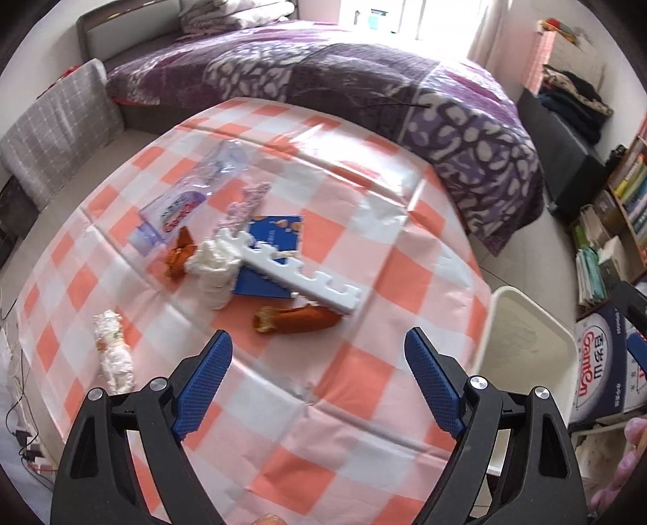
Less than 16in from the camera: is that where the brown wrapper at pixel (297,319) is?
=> yes
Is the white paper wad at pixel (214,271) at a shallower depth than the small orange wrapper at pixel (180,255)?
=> yes
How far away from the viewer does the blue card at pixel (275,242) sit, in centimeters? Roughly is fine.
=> Approximately 24cm.
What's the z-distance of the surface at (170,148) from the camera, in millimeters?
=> Roughly 346mm from the viewpoint.
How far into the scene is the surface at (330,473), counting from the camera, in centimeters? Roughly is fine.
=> Estimated at 16cm.
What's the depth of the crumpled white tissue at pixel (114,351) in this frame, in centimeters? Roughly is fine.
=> Maybe 17cm.
